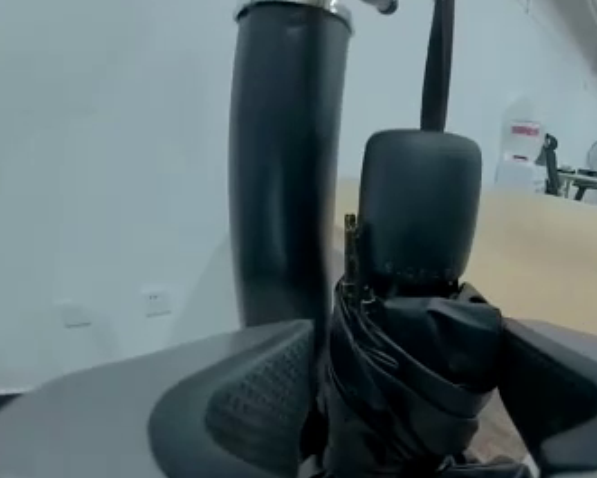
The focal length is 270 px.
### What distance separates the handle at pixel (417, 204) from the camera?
9.2 centimeters

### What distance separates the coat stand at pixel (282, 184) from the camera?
12.1 centimeters

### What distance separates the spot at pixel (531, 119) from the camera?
140.8 centimeters

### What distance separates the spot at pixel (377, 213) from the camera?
10.0 centimeters

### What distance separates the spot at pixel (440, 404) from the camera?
8.5 centimeters

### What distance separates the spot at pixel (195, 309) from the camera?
112.3 centimeters

